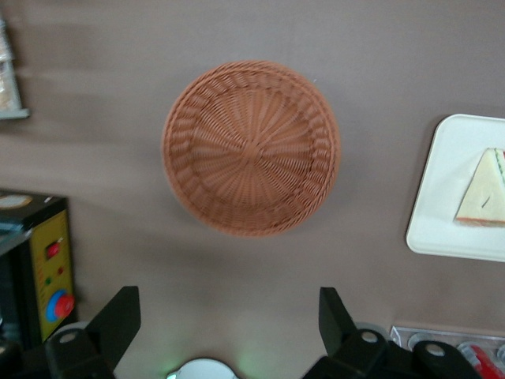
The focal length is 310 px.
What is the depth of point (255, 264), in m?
0.630
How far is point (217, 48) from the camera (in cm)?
50.9
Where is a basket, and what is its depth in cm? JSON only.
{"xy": [250, 148], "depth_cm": 54.7}
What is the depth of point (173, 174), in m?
0.526
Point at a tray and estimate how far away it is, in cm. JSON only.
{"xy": [441, 198], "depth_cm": 57.1}
